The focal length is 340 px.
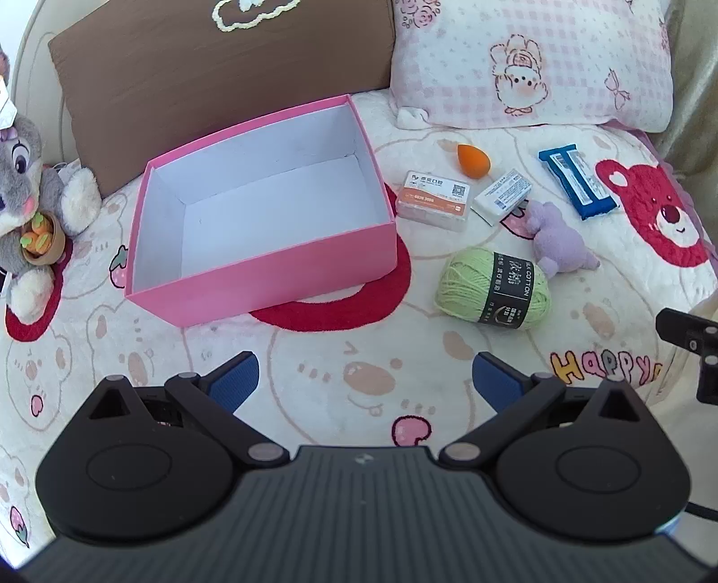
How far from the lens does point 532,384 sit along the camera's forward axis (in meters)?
0.095

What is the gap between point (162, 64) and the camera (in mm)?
380

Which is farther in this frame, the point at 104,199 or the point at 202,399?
the point at 104,199

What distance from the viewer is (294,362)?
1.147 ft

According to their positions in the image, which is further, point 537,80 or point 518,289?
point 537,80

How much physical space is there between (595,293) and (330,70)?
509 mm

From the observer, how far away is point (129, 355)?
0.368m

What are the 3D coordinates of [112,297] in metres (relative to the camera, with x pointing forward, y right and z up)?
(0.412, -0.385, -0.029)

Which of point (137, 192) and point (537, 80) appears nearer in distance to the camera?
point (537, 80)

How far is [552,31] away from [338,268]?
0.526 meters

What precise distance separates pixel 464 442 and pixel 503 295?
0.261 metres

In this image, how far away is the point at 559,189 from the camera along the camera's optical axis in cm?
41.8

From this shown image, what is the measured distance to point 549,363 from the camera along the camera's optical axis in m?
0.318

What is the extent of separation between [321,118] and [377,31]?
204 millimetres

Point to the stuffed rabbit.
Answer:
[27,197]

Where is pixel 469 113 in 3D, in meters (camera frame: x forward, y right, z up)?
(0.456, 0.166, 0.256)

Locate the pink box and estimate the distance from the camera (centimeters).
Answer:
(251, 278), 31.6 centimeters

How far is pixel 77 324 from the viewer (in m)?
0.393

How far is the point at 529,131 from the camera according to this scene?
46.4 cm
